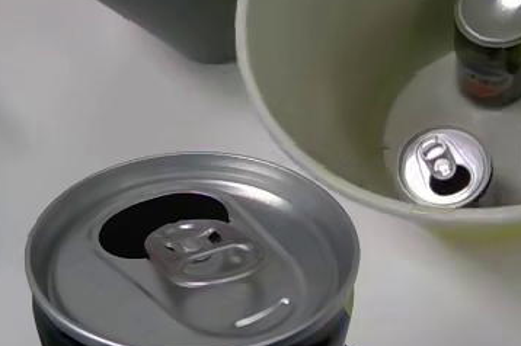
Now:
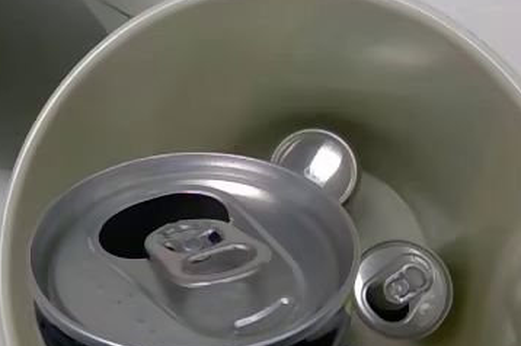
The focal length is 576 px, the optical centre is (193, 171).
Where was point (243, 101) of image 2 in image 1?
out of view
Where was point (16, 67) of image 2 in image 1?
out of view
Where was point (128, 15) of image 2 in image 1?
out of view
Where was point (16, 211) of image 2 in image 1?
out of view
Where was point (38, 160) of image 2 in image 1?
out of view
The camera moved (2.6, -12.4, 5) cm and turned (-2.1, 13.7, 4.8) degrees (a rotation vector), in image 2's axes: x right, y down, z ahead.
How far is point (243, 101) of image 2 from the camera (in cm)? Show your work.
In image 1: out of view, so can't triangulate
Estimated depth ≈ 31.1 cm
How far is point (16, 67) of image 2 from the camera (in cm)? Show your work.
In image 1: out of view, so can't triangulate
Estimated depth ≈ 34.7 cm
